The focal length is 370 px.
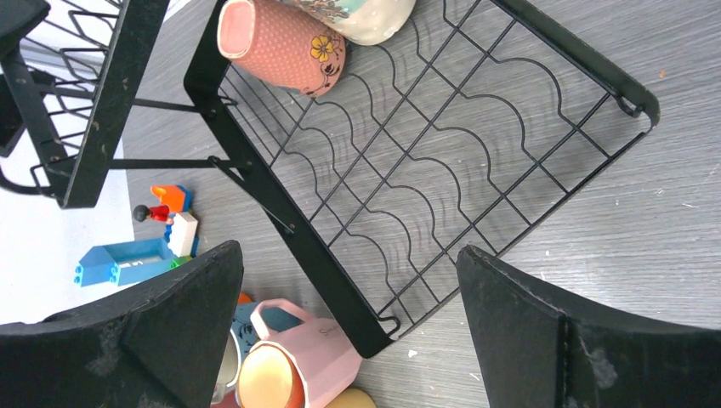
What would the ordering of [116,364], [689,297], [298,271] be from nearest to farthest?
1. [116,364]
2. [689,297]
3. [298,271]

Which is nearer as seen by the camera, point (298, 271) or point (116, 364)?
point (116, 364)

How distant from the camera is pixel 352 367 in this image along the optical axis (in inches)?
14.97

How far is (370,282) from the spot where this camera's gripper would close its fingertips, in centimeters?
26.6

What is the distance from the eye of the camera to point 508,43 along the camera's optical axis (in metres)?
0.310

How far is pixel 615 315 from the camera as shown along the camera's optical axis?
7.7 cm

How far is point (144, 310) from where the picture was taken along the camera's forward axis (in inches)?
3.17

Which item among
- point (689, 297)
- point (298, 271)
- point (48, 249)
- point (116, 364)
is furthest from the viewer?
point (48, 249)

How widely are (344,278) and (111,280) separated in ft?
1.186

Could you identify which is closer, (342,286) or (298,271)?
(342,286)

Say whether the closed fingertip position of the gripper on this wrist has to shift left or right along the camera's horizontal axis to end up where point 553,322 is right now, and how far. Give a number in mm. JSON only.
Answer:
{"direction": "right", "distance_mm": 45}

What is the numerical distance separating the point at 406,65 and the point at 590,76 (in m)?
0.156

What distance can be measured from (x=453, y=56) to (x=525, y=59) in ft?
0.204

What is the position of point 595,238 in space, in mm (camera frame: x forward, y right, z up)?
(284, 186, -23)

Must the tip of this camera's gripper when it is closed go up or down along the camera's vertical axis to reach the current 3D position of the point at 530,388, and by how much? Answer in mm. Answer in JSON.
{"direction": "down", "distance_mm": 26}

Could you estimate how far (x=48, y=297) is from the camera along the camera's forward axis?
26.23 inches

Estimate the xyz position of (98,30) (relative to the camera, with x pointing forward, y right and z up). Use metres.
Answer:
(0.661, -0.469, 0.324)

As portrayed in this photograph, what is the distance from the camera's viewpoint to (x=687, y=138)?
250 millimetres

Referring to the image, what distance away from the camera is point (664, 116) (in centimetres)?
25.6

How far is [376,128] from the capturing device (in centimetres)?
37.9

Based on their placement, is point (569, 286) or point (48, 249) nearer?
point (569, 286)

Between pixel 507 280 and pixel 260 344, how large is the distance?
297 mm

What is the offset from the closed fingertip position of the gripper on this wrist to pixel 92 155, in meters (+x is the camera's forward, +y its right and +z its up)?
(0.083, -0.165, 0.052)

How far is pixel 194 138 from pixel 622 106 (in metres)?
0.552

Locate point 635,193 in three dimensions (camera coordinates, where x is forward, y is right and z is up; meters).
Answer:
(0.268, 0.206, 0.011)

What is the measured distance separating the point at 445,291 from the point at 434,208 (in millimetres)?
79

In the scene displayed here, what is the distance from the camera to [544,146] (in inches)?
11.78
